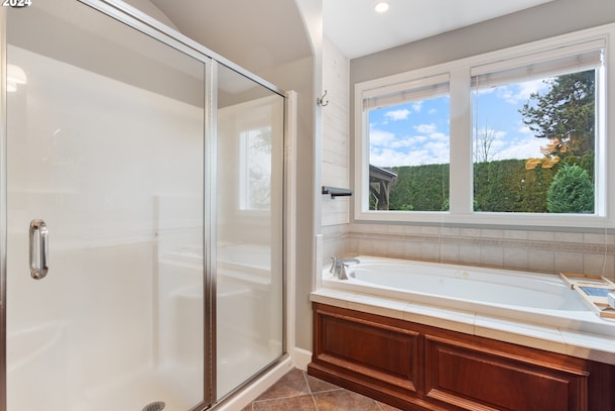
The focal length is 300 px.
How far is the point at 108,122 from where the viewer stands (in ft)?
5.94

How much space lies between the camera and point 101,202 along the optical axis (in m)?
1.69

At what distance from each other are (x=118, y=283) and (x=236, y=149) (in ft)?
3.63

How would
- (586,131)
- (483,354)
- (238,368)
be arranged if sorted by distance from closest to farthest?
(483,354) → (238,368) → (586,131)

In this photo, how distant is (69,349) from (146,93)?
1.59m

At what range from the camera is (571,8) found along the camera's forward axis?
7.52 feet

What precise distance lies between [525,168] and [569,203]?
409 millimetres

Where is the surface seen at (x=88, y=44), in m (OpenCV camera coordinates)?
(-1.16, -0.85, 1.59)

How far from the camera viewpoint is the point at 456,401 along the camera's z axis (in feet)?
5.10

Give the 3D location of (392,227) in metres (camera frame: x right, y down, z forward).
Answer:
(0.87, 0.23, 3.04)

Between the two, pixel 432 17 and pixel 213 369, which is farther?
pixel 432 17

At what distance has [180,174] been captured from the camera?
191 centimetres

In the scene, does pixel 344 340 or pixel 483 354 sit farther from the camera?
pixel 344 340

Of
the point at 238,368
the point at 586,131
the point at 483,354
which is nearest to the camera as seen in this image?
the point at 483,354

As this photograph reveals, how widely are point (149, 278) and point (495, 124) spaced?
3019 millimetres

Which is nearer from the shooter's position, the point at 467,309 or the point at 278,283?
the point at 467,309

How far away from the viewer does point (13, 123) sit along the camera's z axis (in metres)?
1.24

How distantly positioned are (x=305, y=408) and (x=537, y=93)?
116 inches

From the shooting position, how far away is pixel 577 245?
7.46 feet

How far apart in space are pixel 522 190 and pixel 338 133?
1.71 m

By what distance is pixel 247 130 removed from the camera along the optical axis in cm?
199

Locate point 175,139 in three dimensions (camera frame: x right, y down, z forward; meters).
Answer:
(-0.88, -0.44, 2.00)

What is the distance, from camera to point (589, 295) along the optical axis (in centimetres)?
174
